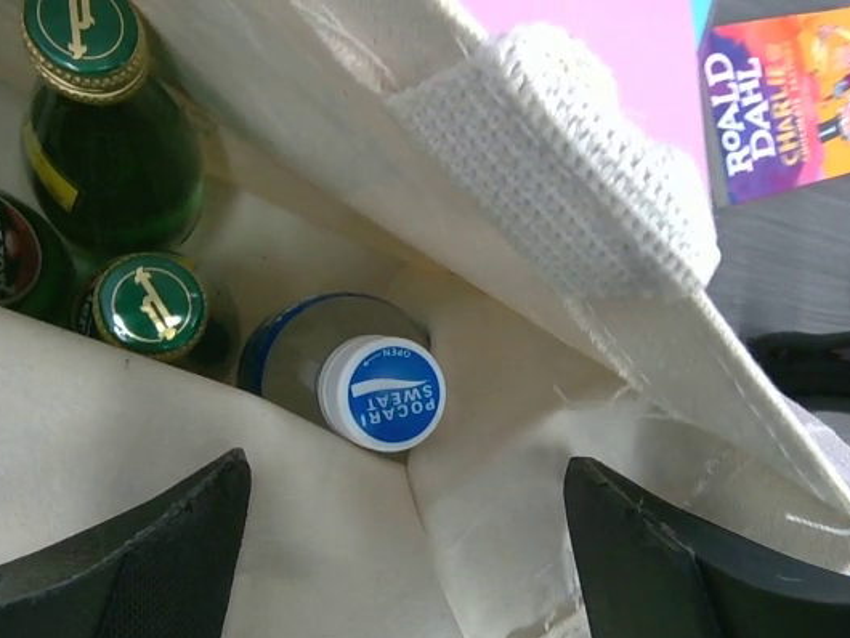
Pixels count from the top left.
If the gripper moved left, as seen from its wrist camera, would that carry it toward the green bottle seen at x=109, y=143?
yes
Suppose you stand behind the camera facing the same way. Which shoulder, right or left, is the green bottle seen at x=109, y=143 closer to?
left
